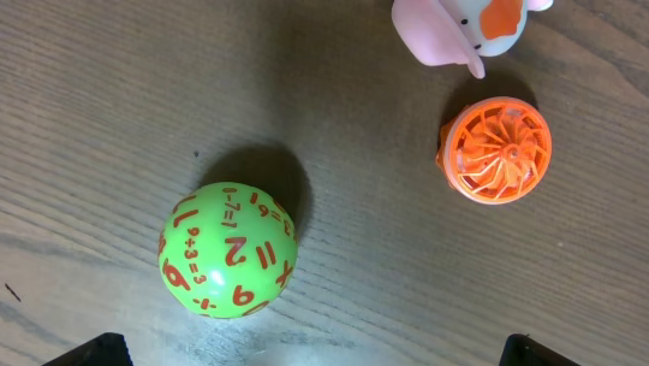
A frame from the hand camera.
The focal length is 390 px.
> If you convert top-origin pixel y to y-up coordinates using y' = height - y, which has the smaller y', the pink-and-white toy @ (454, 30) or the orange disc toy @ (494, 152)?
the orange disc toy
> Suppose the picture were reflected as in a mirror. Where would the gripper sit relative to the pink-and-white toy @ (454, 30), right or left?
right
